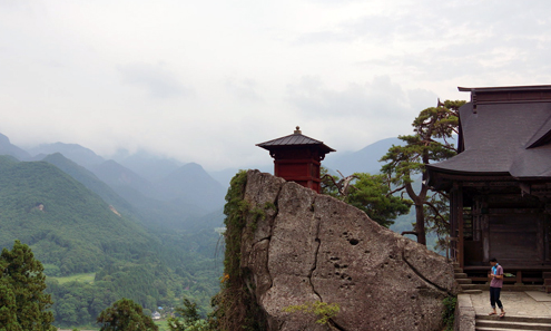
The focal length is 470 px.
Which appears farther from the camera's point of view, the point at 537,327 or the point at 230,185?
the point at 230,185

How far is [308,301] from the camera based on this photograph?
1505 cm

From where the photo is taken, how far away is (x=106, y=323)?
92.2 feet

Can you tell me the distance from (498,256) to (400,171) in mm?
7007

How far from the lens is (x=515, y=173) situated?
610 inches

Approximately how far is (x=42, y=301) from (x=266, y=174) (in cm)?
1771

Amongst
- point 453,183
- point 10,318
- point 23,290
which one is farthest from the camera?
point 23,290

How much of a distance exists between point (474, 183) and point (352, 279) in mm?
5772

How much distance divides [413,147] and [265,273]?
1174 centimetres

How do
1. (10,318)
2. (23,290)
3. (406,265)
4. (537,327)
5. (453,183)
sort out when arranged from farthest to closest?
(23,290) > (10,318) > (453,183) > (406,265) > (537,327)

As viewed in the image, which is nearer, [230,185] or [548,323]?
[548,323]

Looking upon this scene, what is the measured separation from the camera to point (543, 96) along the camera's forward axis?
64.4 ft

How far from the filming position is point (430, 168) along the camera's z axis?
654 inches

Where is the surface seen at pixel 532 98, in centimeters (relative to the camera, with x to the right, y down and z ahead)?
(1074, -278, 1975)

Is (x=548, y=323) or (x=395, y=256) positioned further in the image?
(x=395, y=256)

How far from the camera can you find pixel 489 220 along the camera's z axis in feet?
57.4

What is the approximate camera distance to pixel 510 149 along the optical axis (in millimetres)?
17419

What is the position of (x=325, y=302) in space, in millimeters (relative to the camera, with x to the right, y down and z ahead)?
(1581, 4310, 14912)

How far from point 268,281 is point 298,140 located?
5426 millimetres

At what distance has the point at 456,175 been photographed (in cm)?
1629

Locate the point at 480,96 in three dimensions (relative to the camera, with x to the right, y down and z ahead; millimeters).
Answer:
(8815, -2963, 20354)

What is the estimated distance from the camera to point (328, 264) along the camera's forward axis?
15.3 meters

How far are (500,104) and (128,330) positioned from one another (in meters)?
22.9
